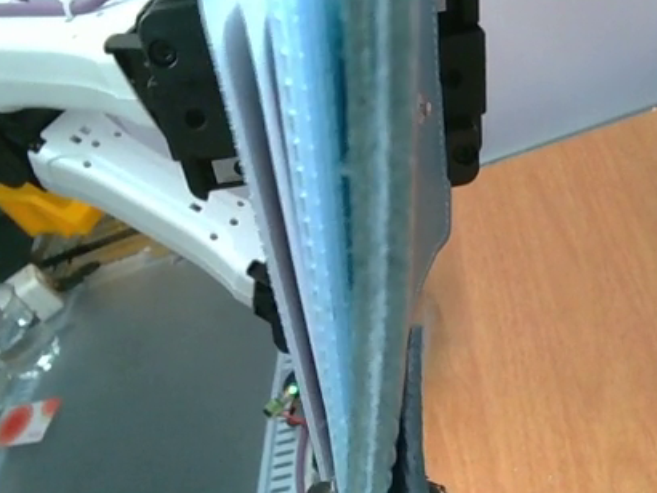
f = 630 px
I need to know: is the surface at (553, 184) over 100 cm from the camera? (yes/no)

No

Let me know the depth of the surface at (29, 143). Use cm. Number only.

47.0

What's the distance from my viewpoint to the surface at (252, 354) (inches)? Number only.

24.7

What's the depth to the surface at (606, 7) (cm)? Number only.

63.4

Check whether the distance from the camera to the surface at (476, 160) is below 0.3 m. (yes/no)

Yes

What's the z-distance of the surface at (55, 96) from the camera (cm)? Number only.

39.8

